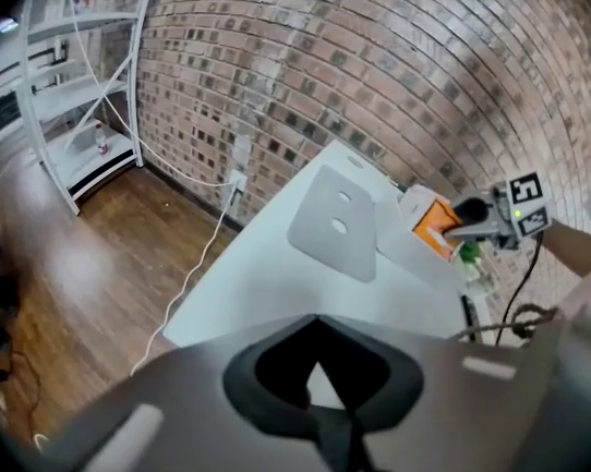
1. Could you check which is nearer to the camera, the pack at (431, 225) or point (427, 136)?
the pack at (431, 225)
